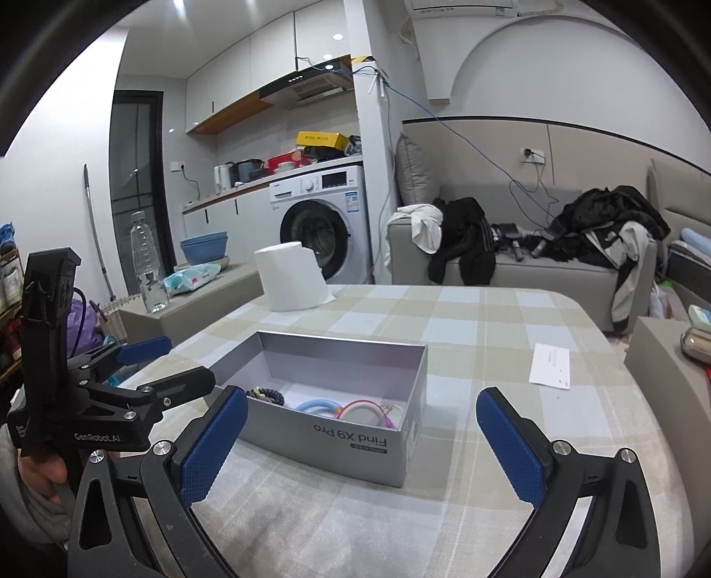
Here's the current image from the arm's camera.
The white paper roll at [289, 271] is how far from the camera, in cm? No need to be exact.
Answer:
Roughly 50 centimetres from the viewpoint.
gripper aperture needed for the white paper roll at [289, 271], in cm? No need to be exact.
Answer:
I'd estimate 12 centimetres.
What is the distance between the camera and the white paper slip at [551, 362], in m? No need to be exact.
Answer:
0.26 metres or so.
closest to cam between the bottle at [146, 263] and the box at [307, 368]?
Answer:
Closer: the box
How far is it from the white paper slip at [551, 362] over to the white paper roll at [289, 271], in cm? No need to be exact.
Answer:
Around 45 centimetres, point to point.
